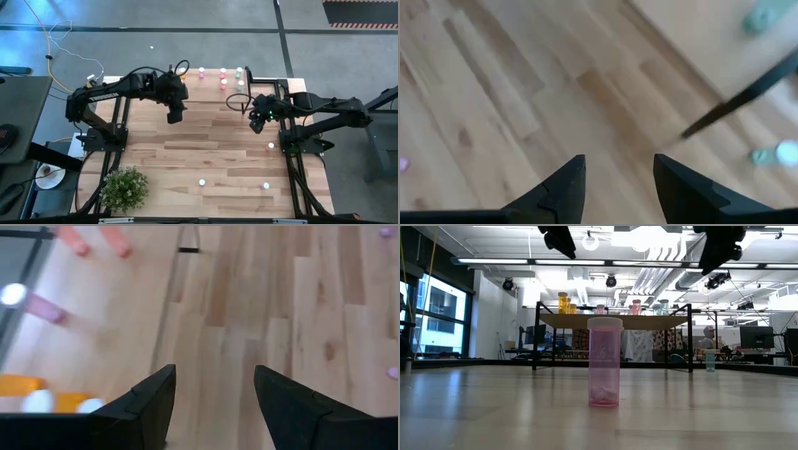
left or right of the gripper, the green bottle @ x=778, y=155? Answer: right
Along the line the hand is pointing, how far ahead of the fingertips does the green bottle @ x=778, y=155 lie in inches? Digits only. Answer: 7.3
